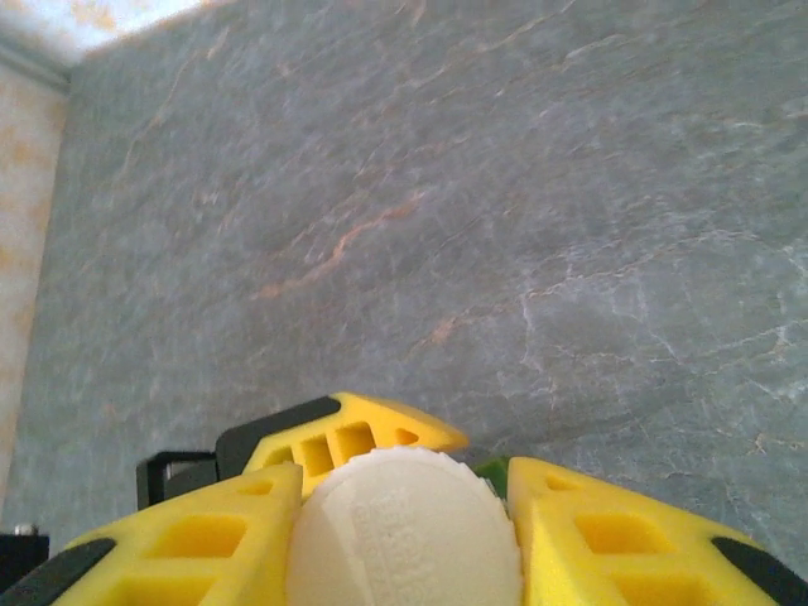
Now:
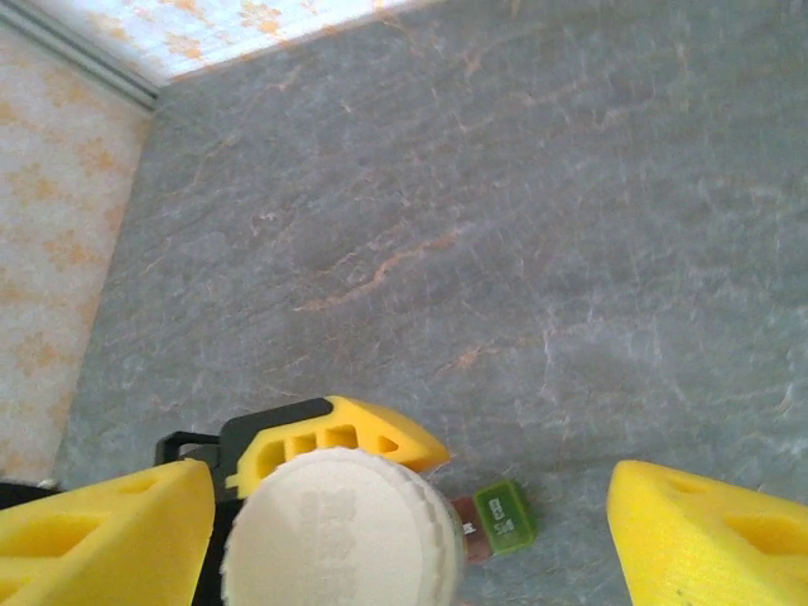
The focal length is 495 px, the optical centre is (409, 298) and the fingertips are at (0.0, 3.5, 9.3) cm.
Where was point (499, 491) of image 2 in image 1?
[489, 470]
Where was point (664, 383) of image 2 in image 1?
[652, 338]
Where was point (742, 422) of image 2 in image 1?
[736, 370]
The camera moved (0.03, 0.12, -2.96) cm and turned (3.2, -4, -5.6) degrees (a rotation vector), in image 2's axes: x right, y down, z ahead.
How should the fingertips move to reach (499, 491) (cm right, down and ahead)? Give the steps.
Same point in image 1: (489, 470)
Lens distortion: small
With the camera's turn undone = (489, 470) rotated by (-3.2, 4, 5.6) degrees = (508, 513)
Disparity in y = 513 − 491 = 22 px
Pixels from centre = 513 − 298 = 215 px
Depth = (focal length × move down − pixels from centre × move ahead) / disparity = (495 × 0.12 − 215 × (-2.96)) / 22 = (59.4 − (-636.4)) / 22 = 695.8 / 22 = 31.6 cm
Right of the camera = (x − centre x) × depth / focal length = (499 − 409) × 31.6 / 495 = 5.7 cm
Down from the camera = (y − centre y) × depth / focal length = (491 − 298) × 31.6 / 495 = 12.3 cm
From the fingertips = (right, down, depth) − fingertips = (5.7, 12.3, 31.6) − (0.0, 3.5, 9.3) = (5.7, 8.8, 22.3) cm
Is that point where the fingertips would close? no
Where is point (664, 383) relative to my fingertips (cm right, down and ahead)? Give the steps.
Same point in image 1: (652, 338)
Lens distortion: small
With the camera's turn undone = (652, 338) rotated by (-3.2, 4, 5.6) degrees = (692, 394)
Disparity in x = 692 − 664 = 28 px
Pixels from centre = 692 − 409 = 283 px
Depth = (focal length × move right − pixels from centre × move ahead) / disparity = (495 × 0.03 − 283 × (-2.96)) / 28 = (14.85 − (-837.68)) / 28 = 852.53 / 28 = 30.4 cm
Right of the camera ≈ 15.8 cm
Down from the camera ≈ 5.2 cm
From the fingertips = (right, down, depth) − fingertips = (15.8, 5.2, 30.4) − (0.0, 3.5, 9.3) = (15.8, 1.7, 21.1) cm
Is that point where the fingertips would close? no
